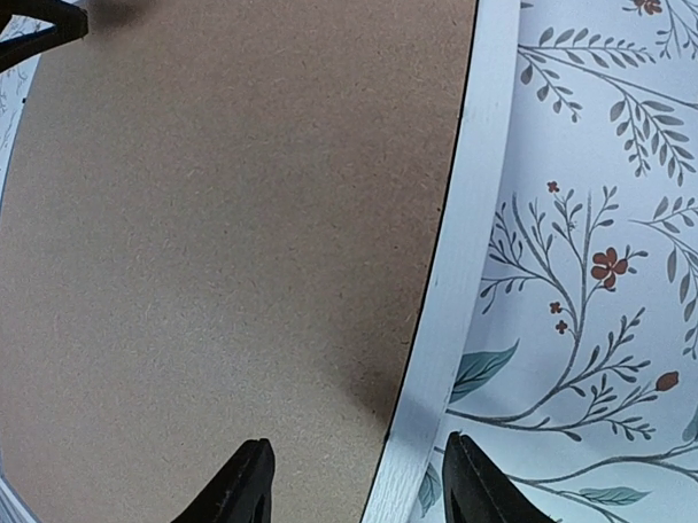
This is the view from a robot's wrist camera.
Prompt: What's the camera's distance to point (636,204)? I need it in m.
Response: 0.107 metres

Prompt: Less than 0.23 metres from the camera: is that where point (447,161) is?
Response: yes

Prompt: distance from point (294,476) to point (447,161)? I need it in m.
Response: 0.123 metres

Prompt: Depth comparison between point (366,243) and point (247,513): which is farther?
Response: point (366,243)

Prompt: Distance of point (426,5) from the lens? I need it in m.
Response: 0.121 metres

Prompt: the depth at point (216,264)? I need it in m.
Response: 0.143 metres

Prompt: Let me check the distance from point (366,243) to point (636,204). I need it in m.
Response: 0.094 metres

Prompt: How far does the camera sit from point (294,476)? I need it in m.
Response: 0.130 metres

